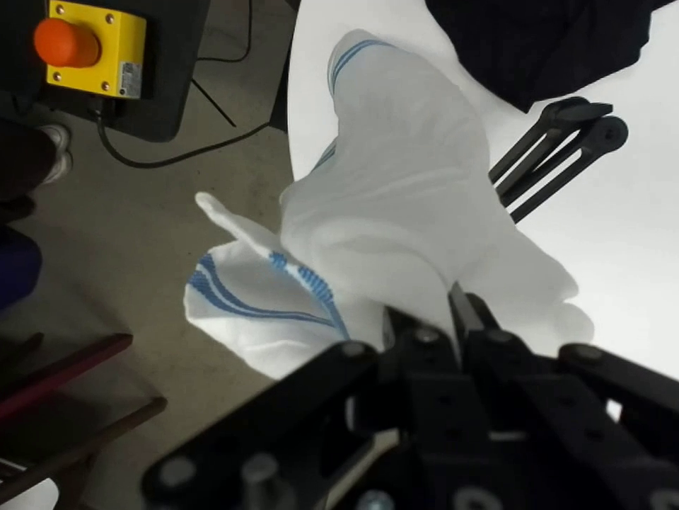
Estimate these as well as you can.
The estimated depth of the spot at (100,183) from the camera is 158 cm.
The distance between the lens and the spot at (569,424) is 9 cm.
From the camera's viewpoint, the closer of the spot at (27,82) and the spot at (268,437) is the spot at (268,437).
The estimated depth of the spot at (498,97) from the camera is 59 cm.
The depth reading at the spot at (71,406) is 178 cm.
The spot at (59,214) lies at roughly 162 cm from the camera.
